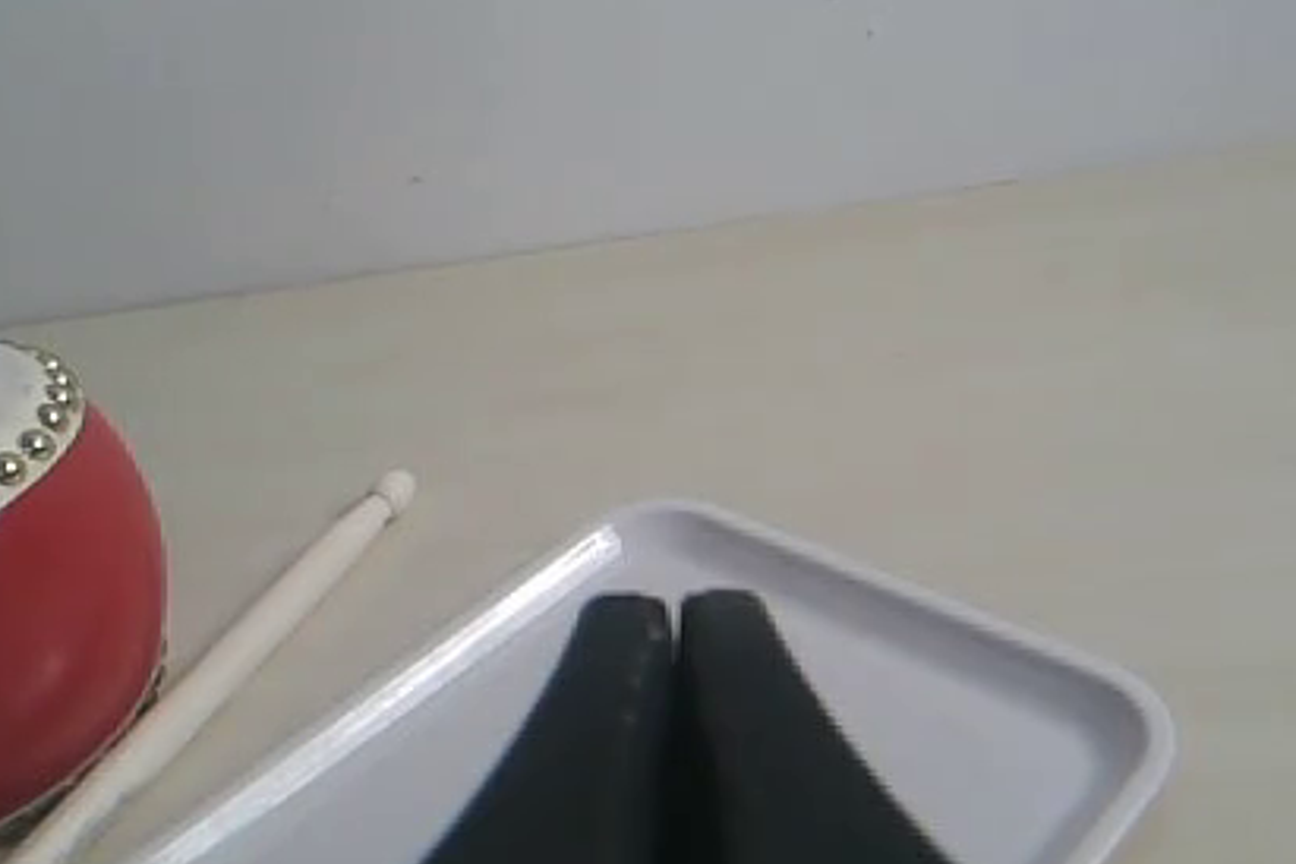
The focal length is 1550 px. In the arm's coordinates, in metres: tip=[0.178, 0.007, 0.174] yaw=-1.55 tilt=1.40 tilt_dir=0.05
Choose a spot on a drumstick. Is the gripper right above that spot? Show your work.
Drumstick: at (165, 739)
Spot straight below the gripper: below the picture
Gap right in the picture ≈ -0.170 m
Gap up in the picture ≈ 0.229 m
Picture right, in the arm's axes = (cos(yaw), sin(yaw)) = (cos(-1.55), sin(-1.55)) = (0.021, -1.000)
Picture up, in the arm's axes = (-sin(yaw), cos(yaw)) = (1.000, 0.021)
Move = gap right · picture right + gap up · picture up = -0.170 · (0.021, -1.000) + 0.229 · (1.000, 0.021) = (0.225, 0.175) m
Target = tip + move = (0.178, 0.007) + (0.225, 0.175) = (0.403, 0.182) m
Length of the move = √(0.225² + 0.175²) = 0.285 m
Lined up (within 0.02 m)? 0.285 ≥ 0.02, so no
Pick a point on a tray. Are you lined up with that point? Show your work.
Tray: at (1045, 758)
Spot straight below the gripper: below the picture
Gap right in the picture ≈ 0.066 m
Gap up in the picture ≈ 0.190 m
Picture right, in the arm's axes = (cos(yaw), sin(yaw)) = (cos(-1.55), sin(-1.55)) = (0.021, -1.000)
Picture up, in the arm's axes = (-sin(yaw), cos(yaw)) = (1.000, 0.021)
Move = gap right · picture right + gap up · picture up = 0.066 · (0.021, -1.000) + 0.190 · (1.000, 0.021) = (0.191, -0.062) m
Target = tip + move = (0.178, 0.007) + (0.191, -0.062) = (0.369, -0.055) m
Length of the move = √(0.191² + (-0.062)²) = 0.201 m
Lined up (within 0.02 m)? 0.201 ≥ 0.02, so no
